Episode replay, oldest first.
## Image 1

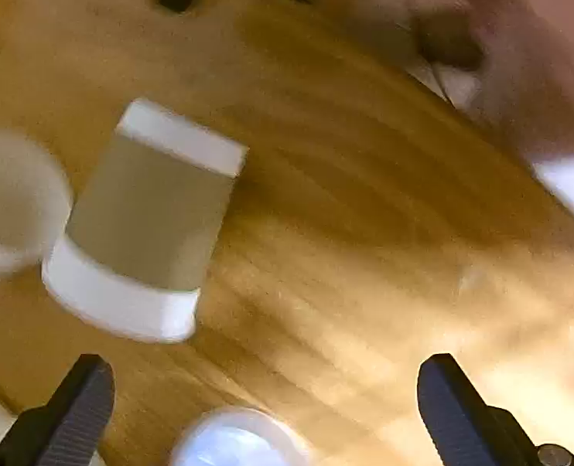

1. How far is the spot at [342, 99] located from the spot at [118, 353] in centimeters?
18.5 centimeters
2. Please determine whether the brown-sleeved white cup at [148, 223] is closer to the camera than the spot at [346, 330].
yes
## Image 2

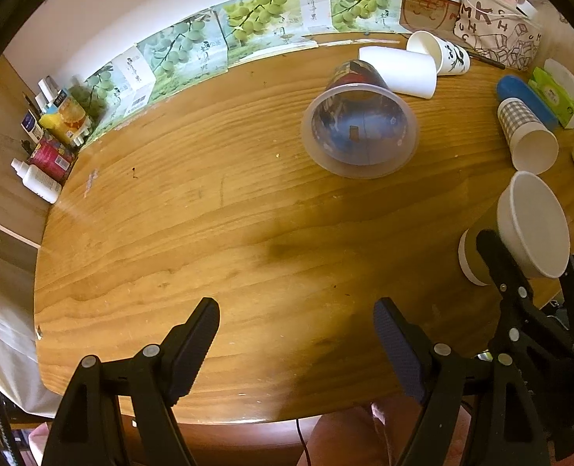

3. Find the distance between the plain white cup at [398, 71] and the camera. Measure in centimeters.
19.9 centimeters
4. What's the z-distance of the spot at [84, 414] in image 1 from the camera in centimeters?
9.2 centimeters
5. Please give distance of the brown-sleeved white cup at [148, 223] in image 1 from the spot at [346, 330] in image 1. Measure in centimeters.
10.2 centimeters
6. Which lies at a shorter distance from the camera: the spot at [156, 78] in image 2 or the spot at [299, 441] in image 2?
the spot at [156, 78] in image 2
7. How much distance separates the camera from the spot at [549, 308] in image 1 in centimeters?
18.8 centimeters
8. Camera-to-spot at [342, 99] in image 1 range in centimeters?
20.2 centimeters
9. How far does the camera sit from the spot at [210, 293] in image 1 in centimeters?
23.4 centimeters
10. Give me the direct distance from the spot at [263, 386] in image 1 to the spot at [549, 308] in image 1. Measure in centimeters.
14.4 centimeters
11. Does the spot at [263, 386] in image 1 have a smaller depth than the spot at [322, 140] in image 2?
no
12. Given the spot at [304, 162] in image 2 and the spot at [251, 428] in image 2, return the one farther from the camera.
the spot at [251, 428] in image 2
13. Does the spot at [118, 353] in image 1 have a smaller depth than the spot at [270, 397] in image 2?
no
